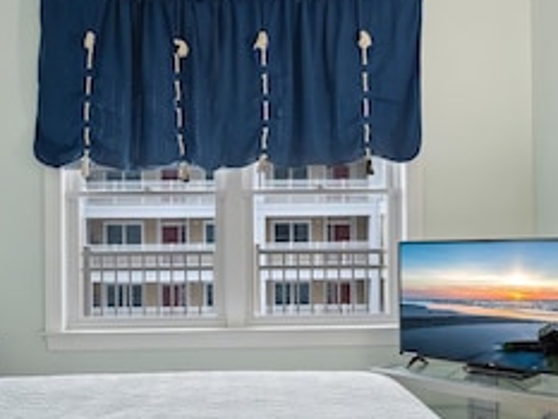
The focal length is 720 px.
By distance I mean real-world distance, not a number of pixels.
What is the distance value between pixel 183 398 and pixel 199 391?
99 millimetres

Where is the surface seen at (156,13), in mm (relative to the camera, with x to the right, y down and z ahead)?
(-641, -1008, 3722)

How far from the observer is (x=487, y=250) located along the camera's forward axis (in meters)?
3.32

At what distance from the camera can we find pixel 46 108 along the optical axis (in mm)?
3656

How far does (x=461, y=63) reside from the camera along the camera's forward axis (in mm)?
3939

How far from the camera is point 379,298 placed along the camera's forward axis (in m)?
3.96

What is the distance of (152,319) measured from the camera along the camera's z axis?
12.5ft

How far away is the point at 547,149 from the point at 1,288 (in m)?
2.92

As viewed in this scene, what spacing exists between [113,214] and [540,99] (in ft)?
7.68

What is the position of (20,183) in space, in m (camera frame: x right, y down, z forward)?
(-1.36, -0.13, 3.67)

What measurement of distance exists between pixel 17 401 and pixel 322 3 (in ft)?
8.54

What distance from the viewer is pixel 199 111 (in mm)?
3743

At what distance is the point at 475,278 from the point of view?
335 cm

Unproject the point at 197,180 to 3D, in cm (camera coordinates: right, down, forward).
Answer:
(-45, -15, 387)

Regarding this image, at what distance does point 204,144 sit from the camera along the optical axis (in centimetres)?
375

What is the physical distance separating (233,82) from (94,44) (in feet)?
2.44

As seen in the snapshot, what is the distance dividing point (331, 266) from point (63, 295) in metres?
1.45

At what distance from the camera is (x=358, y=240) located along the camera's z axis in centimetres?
397
